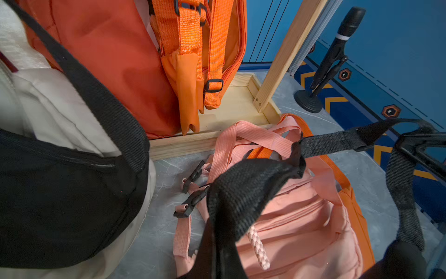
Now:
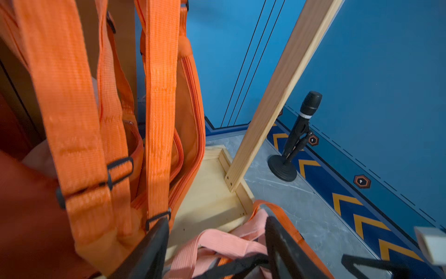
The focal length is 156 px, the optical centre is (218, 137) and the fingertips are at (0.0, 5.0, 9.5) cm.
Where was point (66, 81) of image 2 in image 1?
out of view
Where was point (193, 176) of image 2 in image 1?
[234, 70]
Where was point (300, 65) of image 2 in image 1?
out of view
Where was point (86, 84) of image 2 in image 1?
out of view
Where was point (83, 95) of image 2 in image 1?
out of view
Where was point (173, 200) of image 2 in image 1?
[223, 80]
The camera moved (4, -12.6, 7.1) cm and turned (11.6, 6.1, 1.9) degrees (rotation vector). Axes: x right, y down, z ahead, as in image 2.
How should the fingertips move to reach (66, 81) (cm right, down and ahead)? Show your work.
Same point in image 1: out of view, so can't triangulate
Estimated depth ≈ 9.0 cm
Right of the camera ≈ -8.8 cm
Down from the camera ≈ -3.0 cm
From the fingertips = (right, down, depth) - fingertips = (-8.8, -3.0, 9.0) - (0.0, 5.0, 9.5) = (-8.8, -8.0, -0.5) cm
Would the fingertips close on that exact spot? no
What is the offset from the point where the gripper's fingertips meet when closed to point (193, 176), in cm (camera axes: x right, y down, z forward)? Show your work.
Same point in image 1: (234, 70)
Lens distortion: small, but non-square pixels can throw off triangulation
Estimated depth ≈ 27.2 cm
Right of the camera ≈ -4.4 cm
Down from the camera ≈ 6.4 cm
From the fingertips = (right, down, depth) - fingertips = (-4.4, 6.4, 27.2) - (0.0, 5.0, 9.5) = (-4.4, 1.4, 17.7) cm
Would the fingertips close on that exact spot? no
